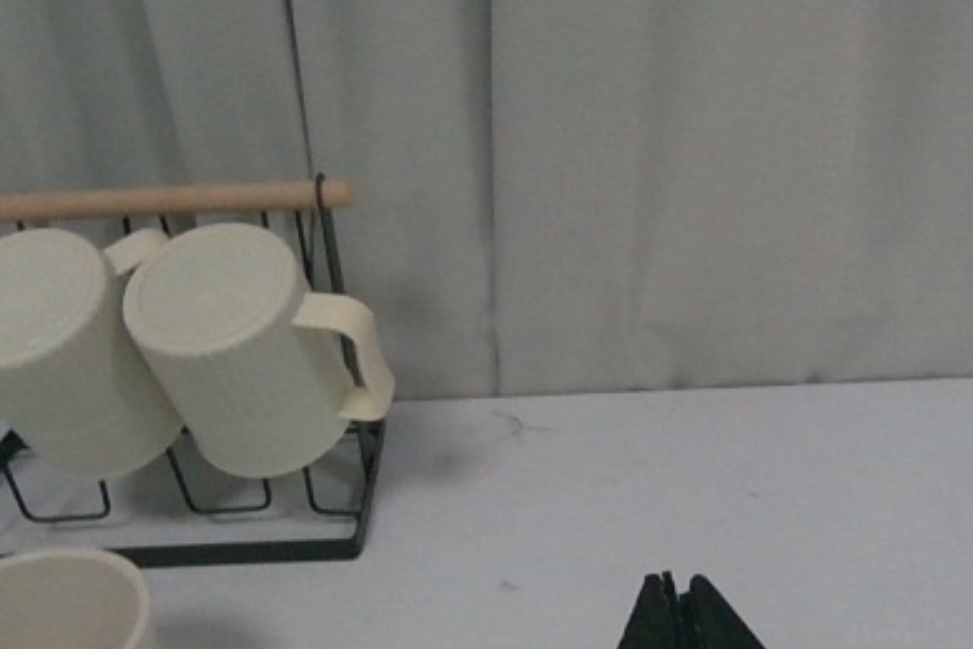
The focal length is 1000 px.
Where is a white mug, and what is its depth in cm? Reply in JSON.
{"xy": [28, 321], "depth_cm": 40.5}
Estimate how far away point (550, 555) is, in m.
0.51
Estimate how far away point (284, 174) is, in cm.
51.3
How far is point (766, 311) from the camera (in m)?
0.60
